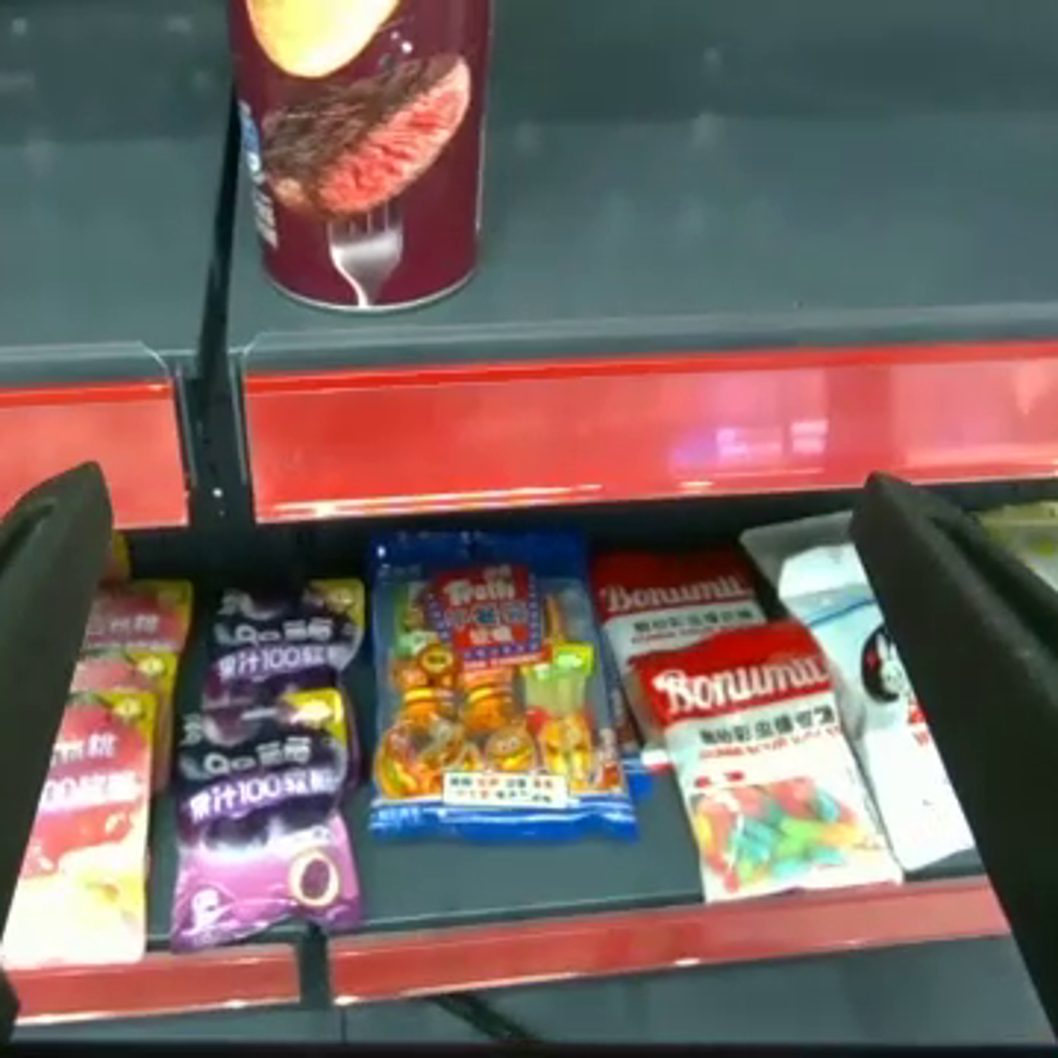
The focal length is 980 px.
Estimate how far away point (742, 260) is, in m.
0.290
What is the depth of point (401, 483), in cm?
26.5
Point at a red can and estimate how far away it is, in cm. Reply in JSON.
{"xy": [362, 72], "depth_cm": 22.5}
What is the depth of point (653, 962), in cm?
59.1
